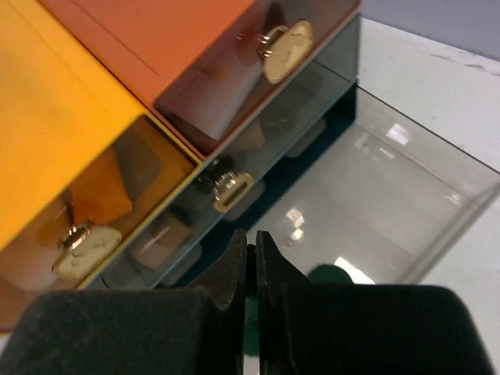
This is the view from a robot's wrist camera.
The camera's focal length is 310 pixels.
(1) If you swept your gaze across the photo from one side edge to the other, which edge, right or left, should you start from to reach the yellow drawer at <91, 166> as early as possible?
Solution: left
(2) If we cropped this photo down to only its right half, would the part of the yellow drawer at <91, 166> still be in it?
Solution: no
